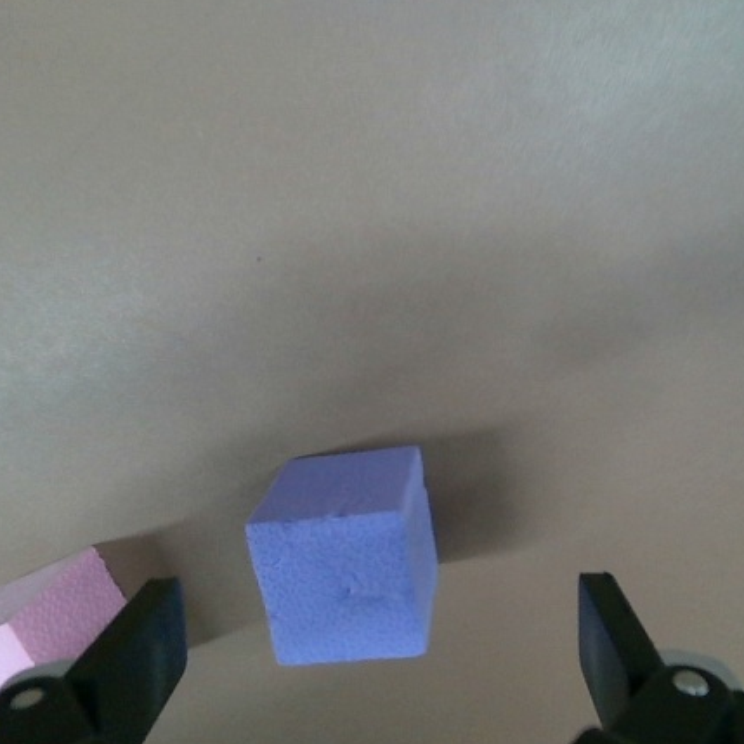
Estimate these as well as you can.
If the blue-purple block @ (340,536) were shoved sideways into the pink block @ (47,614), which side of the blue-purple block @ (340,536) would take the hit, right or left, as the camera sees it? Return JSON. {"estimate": "left"}
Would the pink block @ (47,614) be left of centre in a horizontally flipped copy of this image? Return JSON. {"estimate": "no"}
